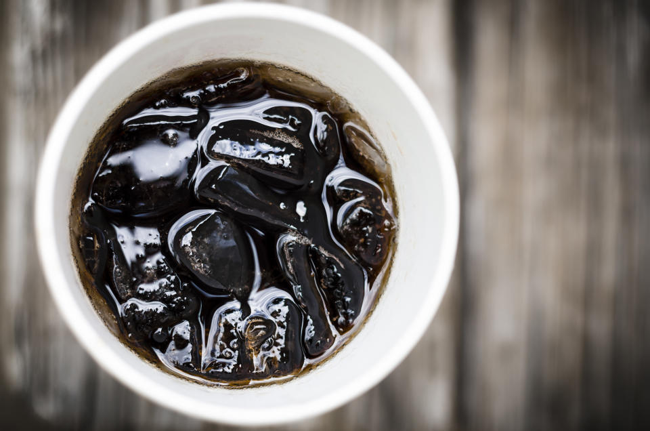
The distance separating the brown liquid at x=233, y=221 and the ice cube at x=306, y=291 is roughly 2.2 cm.
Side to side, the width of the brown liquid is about 6.9 cm.
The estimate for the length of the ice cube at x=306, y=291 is 2.7 cm.
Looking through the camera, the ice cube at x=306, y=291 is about 13.9 cm away.
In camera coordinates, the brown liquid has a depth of 13.8 cm.
